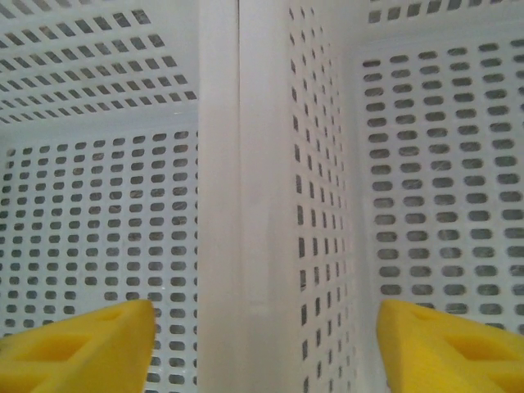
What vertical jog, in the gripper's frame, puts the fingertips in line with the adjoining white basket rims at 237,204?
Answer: 1.1 inches up
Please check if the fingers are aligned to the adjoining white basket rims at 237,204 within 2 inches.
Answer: yes
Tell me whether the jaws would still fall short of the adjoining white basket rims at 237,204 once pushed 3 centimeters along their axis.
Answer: no
